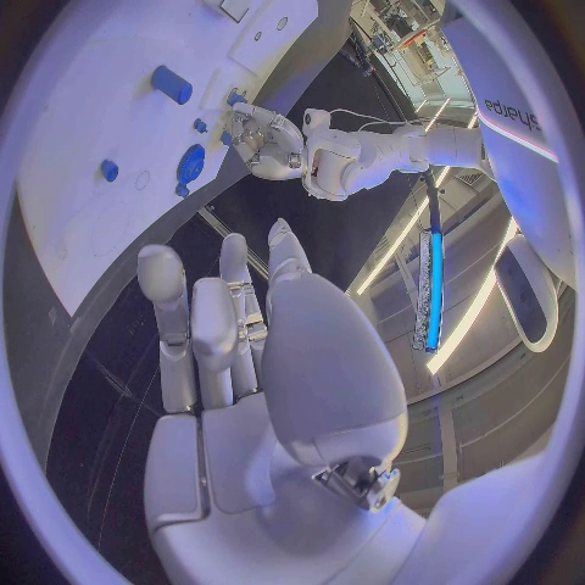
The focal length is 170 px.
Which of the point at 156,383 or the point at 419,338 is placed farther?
the point at 156,383

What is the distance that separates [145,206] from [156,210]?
0.042 metres

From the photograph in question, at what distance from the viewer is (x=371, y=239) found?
132.5 cm

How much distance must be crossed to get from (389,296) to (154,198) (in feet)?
10.847

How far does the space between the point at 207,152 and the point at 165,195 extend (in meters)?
0.119

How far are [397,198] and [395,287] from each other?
75.83 inches

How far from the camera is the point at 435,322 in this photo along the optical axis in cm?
46.7

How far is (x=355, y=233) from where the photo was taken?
1.274m

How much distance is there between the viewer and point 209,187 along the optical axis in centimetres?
41.1

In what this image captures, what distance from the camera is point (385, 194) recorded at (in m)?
1.128

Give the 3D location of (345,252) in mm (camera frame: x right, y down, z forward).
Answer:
(499, -269, 1353)

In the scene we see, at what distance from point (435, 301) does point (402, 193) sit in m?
1.065

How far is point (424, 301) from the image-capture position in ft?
1.667

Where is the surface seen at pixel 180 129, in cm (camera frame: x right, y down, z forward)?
(-14.8, -18.1, 15.9)

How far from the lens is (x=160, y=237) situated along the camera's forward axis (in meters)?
0.309

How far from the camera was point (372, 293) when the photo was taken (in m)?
2.881

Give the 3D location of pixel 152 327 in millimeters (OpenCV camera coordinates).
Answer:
(-760, 159, 745)

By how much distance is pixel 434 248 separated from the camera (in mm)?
498

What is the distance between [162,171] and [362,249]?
1.468 meters
